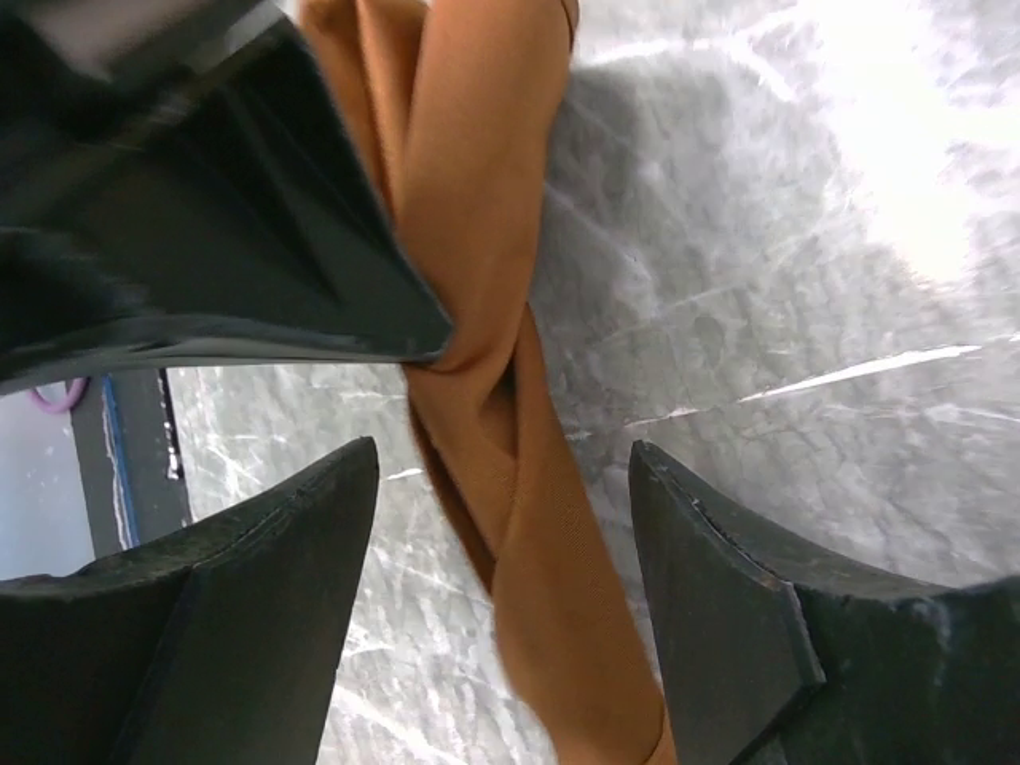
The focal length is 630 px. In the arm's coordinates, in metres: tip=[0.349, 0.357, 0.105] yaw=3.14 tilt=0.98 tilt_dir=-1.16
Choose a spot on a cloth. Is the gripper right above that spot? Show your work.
Cloth: pixel (448, 88)
Going straight down, the gripper lands at: (520, 452)
Gap right in the image ≈ -0.017 m
Gap up in the image ≈ 0.093 m
Image right, in the arm's axes = (cos(yaw), sin(yaw)) = (cos(3.14), sin(3.14)) = (-1.000, 0.002)
Image up, in the arm's axes = (-sin(yaw), cos(yaw)) = (-0.002, -1.000)
Move = gap right · image right + gap up · image up = -0.017 · (-1.000, 0.002) + 0.093 · (-0.002, -1.000) = (0.017, -0.093) m
New position = tip + move = (0.349, 0.357) + (0.017, -0.093) = (0.366, 0.264) m
Length of the move = √(0.017² + (-0.093)²) = 0.095 m
Lined up (within 0.02 m)? 0.095 ≥ 0.02, so no
